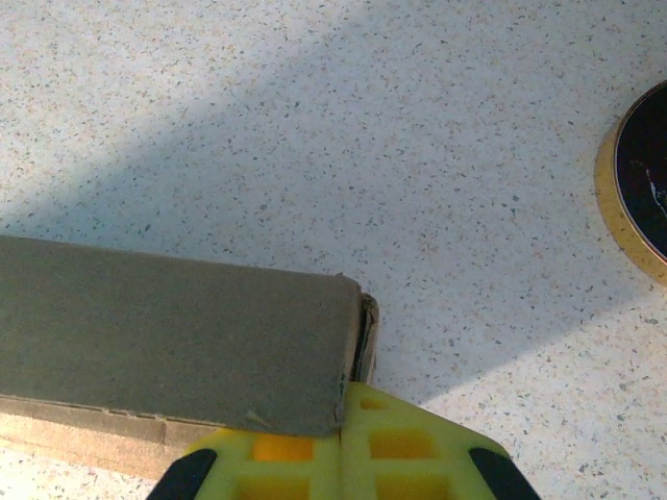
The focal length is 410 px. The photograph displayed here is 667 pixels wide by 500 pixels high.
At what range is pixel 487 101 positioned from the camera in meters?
0.29

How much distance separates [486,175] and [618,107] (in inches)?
4.15

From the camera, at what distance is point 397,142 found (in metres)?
0.29

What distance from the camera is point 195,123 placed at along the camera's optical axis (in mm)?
309

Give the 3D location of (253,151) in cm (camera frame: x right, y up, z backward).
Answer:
(-6.0, 7.5, -29.9)

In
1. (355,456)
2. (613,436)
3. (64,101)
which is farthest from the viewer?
(64,101)

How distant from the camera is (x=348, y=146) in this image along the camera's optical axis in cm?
29.2

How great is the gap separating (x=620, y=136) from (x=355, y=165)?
16.9 cm

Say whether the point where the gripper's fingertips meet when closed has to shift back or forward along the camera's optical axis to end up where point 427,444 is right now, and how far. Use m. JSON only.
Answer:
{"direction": "back", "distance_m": 0.024}

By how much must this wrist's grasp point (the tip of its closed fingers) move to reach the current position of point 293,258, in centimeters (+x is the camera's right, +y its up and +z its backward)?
(-2.9, 3.1, -18.2)

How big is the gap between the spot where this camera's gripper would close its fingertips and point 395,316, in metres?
0.17

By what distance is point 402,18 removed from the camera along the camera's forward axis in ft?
1.03

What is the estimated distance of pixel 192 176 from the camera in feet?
0.98

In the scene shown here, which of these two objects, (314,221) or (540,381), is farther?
(314,221)

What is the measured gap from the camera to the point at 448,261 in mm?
265

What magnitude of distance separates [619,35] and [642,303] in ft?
0.64

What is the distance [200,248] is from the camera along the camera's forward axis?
0.28 m

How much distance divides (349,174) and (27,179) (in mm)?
249

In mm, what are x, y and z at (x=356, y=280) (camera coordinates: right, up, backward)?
(14, -17, -267)

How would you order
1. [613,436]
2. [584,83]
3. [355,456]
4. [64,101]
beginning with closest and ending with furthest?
[355,456] < [613,436] < [584,83] < [64,101]

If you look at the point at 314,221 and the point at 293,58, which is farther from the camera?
the point at 293,58

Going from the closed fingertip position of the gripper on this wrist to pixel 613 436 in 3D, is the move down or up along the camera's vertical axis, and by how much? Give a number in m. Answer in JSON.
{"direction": "down", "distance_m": 0.070}

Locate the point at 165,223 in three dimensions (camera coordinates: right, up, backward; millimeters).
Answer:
(-121, 22, -291)

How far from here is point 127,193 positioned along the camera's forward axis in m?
0.30

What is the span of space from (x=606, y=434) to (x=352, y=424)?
0.23m

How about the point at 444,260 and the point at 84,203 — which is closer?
the point at 444,260

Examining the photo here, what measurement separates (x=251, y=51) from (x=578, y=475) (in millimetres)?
363
